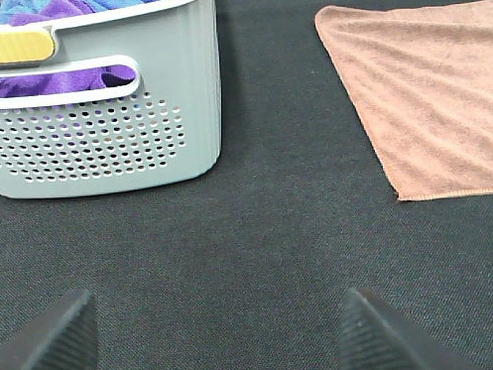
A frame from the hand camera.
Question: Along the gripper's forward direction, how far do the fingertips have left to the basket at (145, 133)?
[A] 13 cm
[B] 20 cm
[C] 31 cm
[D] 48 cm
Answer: [C] 31 cm

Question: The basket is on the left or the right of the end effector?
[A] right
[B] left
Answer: [B] left

